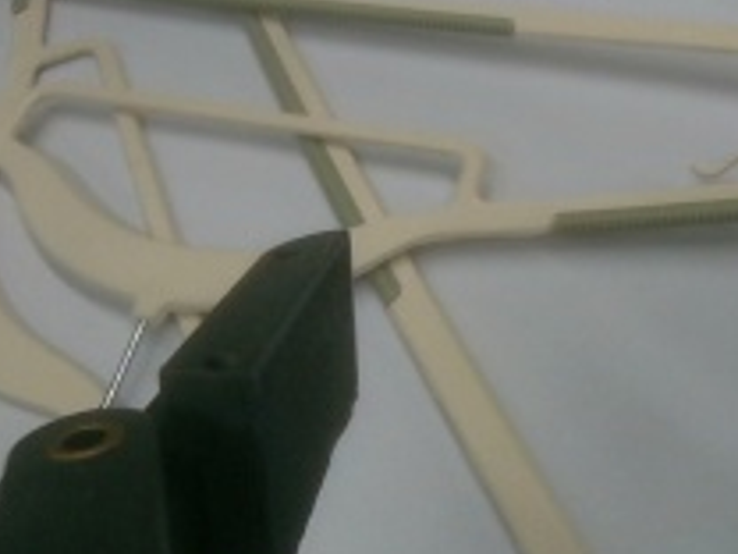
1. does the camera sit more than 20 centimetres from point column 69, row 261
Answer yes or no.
Yes.
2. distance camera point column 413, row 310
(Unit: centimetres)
21.3
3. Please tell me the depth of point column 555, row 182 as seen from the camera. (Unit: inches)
9.1
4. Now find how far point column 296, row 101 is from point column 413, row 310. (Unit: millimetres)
91
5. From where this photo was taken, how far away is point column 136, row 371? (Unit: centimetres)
22.1
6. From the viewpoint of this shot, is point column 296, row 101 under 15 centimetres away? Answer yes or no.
No.
